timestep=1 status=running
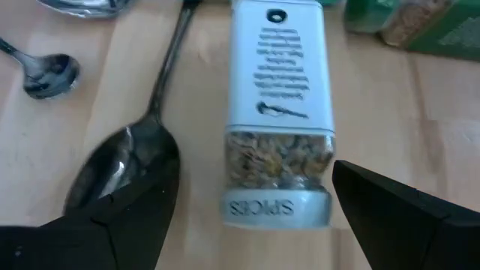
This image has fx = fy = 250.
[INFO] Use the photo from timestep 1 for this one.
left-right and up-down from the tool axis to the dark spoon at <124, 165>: 2.3 inches left; 0.3 inches up
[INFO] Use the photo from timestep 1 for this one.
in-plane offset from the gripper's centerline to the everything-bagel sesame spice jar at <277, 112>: 0.2 inches right; 1.2 inches up
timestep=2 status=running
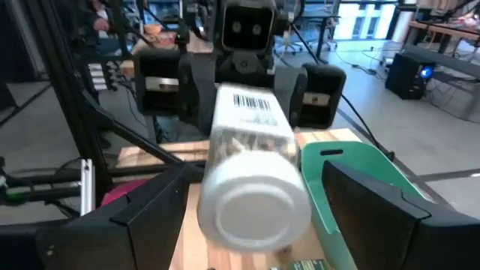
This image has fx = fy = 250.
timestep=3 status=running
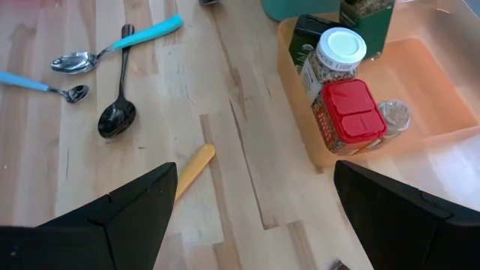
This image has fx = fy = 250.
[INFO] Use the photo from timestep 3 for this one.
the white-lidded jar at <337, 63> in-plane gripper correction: 3.1 inches right; 1.5 inches up
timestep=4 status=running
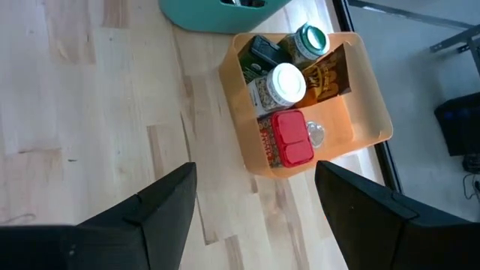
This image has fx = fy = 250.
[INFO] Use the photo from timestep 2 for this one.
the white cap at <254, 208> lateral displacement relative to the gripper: 0.2 inches left
